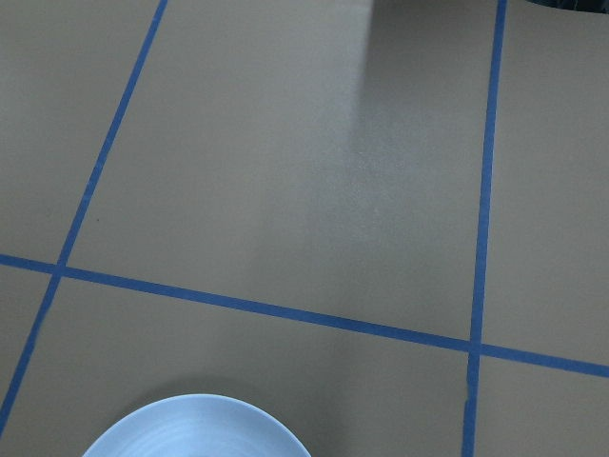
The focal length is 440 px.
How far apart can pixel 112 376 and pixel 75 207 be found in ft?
0.58

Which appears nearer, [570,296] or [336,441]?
[336,441]

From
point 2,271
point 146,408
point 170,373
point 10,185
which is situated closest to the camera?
point 146,408

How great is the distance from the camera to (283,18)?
52.1cm

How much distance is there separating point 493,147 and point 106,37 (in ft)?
1.51

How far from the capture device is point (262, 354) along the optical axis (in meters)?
0.40

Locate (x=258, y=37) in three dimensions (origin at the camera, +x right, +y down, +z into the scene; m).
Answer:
(-0.055, -0.221, 0.514)

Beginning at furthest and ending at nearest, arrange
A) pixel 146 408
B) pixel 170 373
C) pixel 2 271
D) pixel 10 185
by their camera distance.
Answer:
pixel 10 185 > pixel 2 271 > pixel 170 373 > pixel 146 408

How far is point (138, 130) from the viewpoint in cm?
48.0

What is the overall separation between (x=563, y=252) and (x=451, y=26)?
281 millimetres

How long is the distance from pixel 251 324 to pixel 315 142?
0.20 metres

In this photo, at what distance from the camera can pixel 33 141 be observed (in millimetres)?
482

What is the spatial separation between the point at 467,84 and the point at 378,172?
0.15m

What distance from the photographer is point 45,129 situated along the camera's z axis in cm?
48.6

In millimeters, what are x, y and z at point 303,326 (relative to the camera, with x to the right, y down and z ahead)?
(-2, 91, 406)

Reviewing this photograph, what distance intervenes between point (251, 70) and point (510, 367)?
401 millimetres

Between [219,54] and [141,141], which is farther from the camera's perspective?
[219,54]

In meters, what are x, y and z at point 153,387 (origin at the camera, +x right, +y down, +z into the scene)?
(-0.136, 0.144, 0.395)

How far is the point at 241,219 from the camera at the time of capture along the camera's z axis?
442 mm

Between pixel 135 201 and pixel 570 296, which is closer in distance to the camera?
pixel 570 296

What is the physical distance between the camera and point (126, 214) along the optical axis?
450mm

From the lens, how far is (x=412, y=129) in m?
0.47

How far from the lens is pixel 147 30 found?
0.52m
